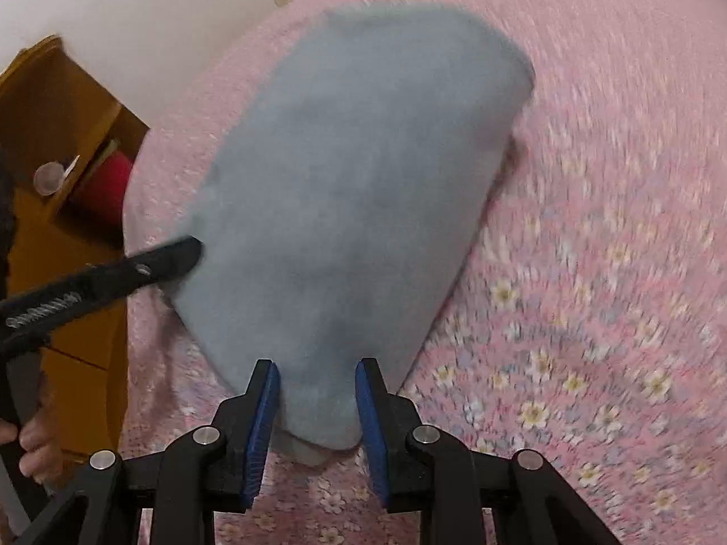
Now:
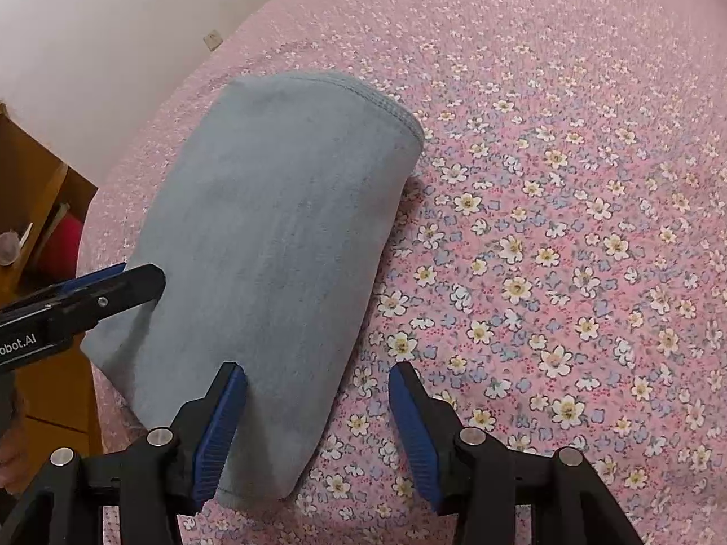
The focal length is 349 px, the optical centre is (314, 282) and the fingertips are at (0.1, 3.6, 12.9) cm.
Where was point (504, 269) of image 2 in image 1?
[607, 234]
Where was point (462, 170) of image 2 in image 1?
[567, 134]
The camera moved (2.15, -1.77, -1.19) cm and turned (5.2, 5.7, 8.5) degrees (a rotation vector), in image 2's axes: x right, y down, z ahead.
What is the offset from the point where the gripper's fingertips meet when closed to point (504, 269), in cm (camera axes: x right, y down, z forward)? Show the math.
Same point in image 1: (607, 234)
Lens distortion: too large to triangulate
Depth by eye ~ 11.0 cm
Right of the camera ~ 6.7 cm
Down from the camera ~ -0.5 cm
From the fingertips = (right, down, depth) - fingertips = (6.7, -0.5, 11.0) - (0.1, 3.6, 12.9) = (6.6, -4.1, -1.9) cm
Between the fingers? no
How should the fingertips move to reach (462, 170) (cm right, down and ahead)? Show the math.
Same point in image 1: (567, 134)
Lens distortion: too large to triangulate
Depth by eye ~ 13.3 cm
Right of the camera ~ 6.3 cm
Down from the camera ~ -4.7 cm
From the fingertips = (right, down, depth) - fingertips = (6.3, -4.7, 13.3) - (0.1, 3.6, 12.9) = (6.2, -8.3, 0.4) cm
Between the fingers? no
